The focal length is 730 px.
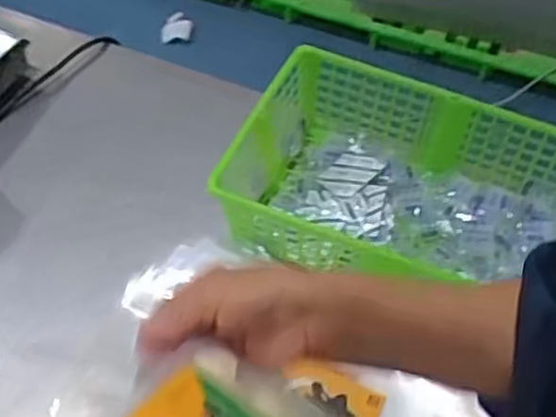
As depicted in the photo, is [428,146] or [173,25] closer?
[428,146]

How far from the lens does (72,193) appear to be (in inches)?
30.88

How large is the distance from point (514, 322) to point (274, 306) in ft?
0.472

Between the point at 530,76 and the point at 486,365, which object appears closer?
the point at 486,365

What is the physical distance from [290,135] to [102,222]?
22.0 centimetres

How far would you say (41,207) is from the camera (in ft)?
2.505

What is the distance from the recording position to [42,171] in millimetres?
785

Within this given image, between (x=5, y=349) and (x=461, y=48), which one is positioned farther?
(x=461, y=48)

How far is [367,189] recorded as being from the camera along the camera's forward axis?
2.466 feet

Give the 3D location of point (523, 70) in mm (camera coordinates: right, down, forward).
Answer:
(687, -385, 2032)

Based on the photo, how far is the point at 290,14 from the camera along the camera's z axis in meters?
2.071

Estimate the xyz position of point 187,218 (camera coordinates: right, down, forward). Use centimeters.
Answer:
(-9.9, 1.1, 80.4)

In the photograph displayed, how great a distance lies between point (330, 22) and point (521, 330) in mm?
1690

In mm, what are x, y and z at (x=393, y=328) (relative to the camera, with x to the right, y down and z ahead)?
(68, 70, 430)

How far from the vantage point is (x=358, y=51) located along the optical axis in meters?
2.045

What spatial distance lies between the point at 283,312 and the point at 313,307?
0.71 inches

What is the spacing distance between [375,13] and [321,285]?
172.4cm

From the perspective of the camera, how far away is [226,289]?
1.464 ft

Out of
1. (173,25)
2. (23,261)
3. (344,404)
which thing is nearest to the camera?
(344,404)

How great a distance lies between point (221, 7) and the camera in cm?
203.7

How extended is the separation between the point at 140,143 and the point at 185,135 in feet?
0.171

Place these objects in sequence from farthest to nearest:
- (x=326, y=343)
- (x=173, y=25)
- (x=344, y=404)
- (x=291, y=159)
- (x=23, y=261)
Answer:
(x=173, y=25) → (x=291, y=159) → (x=23, y=261) → (x=344, y=404) → (x=326, y=343)

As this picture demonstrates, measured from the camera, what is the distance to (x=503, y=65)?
80.57 inches
